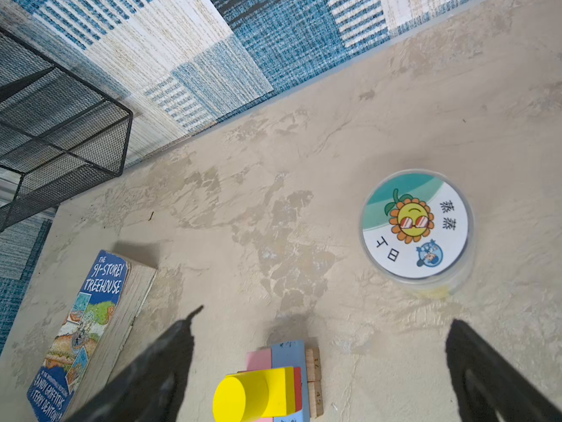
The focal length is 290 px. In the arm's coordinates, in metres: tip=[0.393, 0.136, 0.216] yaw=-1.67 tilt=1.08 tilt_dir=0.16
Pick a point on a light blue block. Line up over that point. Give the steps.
Light blue block: at (289, 351)
Where the gripper would land: (416, 357)
Error right in the image ~ -0.110 m
Error up in the image ~ 0.005 m
Image right, in the arm's axes = (cos(yaw), sin(yaw)) = (cos(-1.67), sin(-1.67)) = (-0.099, -0.995)
Image up, in the arm's axes = (-sin(yaw), cos(yaw)) = (0.995, -0.099)
Move = error right * image right + error up * image up = -0.110 * (-0.099, -0.995) + 0.005 * (0.995, -0.099) = (0.016, 0.109) m
Goal = tip + move = (0.393, 0.136) + (0.016, 0.109) = (0.409, 0.245) m
Length of the move = sqrt(0.016**2 + 0.109**2) = 0.110 m
Already lined up (within 0.02 m)? 0.110 >= 0.02, so no
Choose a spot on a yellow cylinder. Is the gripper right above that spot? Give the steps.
Yellow cylinder: at (241, 395)
Where the gripper would land: (416, 357)
Error right in the image ~ -0.114 m
Error up in the image ~ -0.022 m
Image right, in the arm's axes = (cos(yaw), sin(yaw)) = (cos(-1.67), sin(-1.67)) = (-0.099, -0.995)
Image up, in the arm's axes = (-sin(yaw), cos(yaw)) = (0.995, -0.099)
Move = error right * image right + error up * image up = -0.114 * (-0.099, -0.995) + (-0.022) * (0.995, -0.099) = (-0.011, 0.116) m
Goal = tip + move = (0.393, 0.136) + (-0.011, 0.116) = (0.382, 0.252) m
Length of the move = sqrt((-0.011)**2 + 0.116**2) = 0.117 m
Lined up (within 0.02 m)? 0.117 >= 0.02, so no
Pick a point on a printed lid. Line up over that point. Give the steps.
Printed lid: at (415, 210)
Where the gripper would land: (416, 357)
Error right in the image ~ 0.030 m
Error up in the image ~ 0.086 m
Image right, in the arm's axes = (cos(yaw), sin(yaw)) = (cos(-1.67), sin(-1.67)) = (-0.099, -0.995)
Image up, in the arm's axes = (-sin(yaw), cos(yaw)) = (0.995, -0.099)
Move = error right * image right + error up * image up = 0.030 * (-0.099, -0.995) + 0.086 * (0.995, -0.099) = (0.083, -0.038) m
Goal = tip + move = (0.393, 0.136) + (0.083, -0.038) = (0.476, 0.098) m
Length of the move = sqrt(0.083**2 + (-0.038)**2) = 0.091 m
Already lined up (within 0.02 m)? 0.091 >= 0.02, so no
